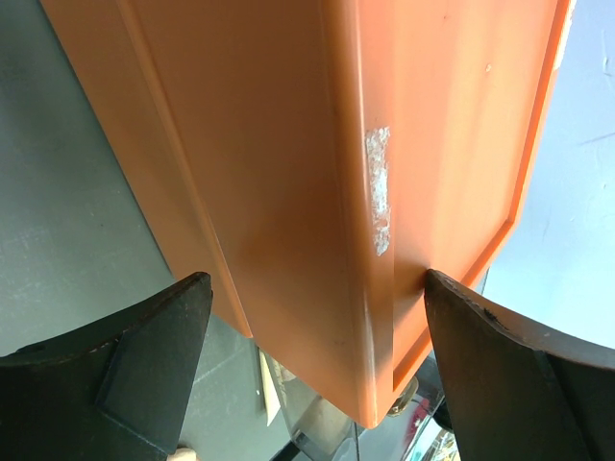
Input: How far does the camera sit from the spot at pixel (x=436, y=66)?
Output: 9.3 cm
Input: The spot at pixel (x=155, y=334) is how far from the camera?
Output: 9.9 cm
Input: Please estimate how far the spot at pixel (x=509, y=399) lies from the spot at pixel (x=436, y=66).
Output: 7.9 cm
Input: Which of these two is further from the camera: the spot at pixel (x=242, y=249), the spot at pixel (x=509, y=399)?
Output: the spot at pixel (x=242, y=249)
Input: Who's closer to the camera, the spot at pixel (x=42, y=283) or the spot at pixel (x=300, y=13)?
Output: the spot at pixel (x=300, y=13)
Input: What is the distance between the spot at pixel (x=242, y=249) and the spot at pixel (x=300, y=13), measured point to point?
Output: 8.4 cm
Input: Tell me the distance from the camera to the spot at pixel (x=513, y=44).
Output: 13.3 cm
